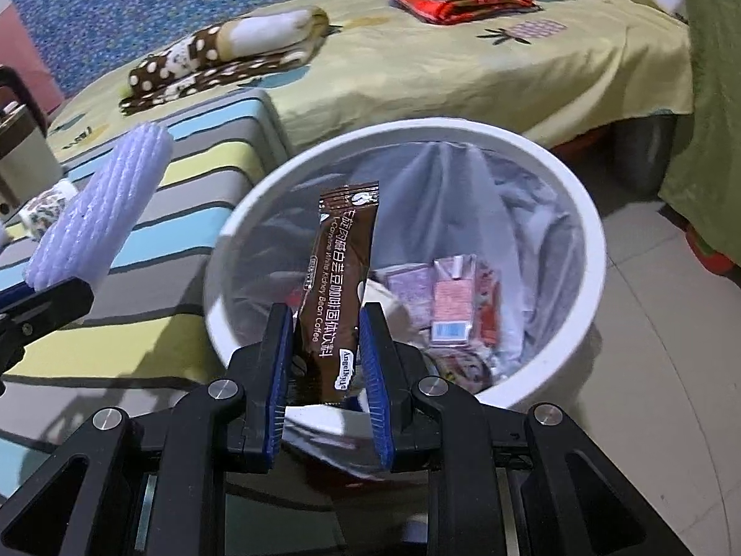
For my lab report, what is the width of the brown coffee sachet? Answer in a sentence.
It's about 0.8 in across.
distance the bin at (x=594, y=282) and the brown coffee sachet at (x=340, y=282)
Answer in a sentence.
It's about 5.1 in.
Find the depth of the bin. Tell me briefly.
About 5.9 in from the camera.
